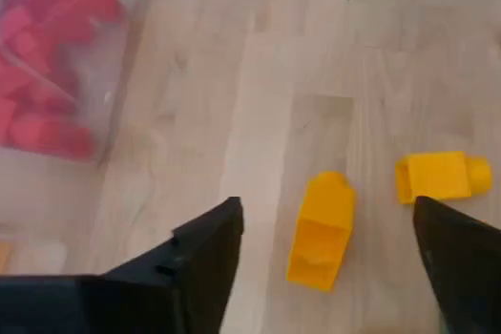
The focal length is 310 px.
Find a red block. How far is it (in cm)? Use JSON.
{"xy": [45, 134], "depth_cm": 19.7}
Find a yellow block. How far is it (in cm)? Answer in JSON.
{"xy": [442, 176], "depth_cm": 20.4}
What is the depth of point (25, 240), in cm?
23.9
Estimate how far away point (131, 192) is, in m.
0.242
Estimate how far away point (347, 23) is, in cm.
26.0
